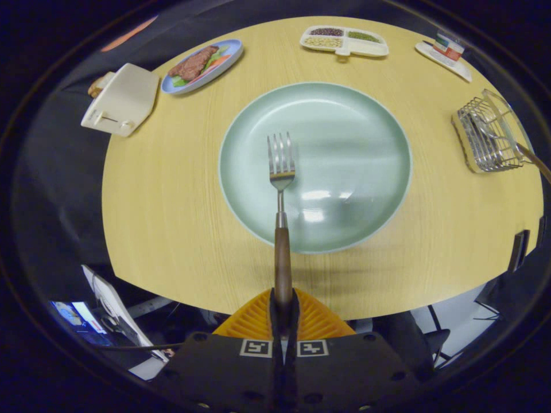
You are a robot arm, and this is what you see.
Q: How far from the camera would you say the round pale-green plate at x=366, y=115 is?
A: 165 millimeters
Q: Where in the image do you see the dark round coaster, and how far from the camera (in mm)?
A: dark round coaster not found
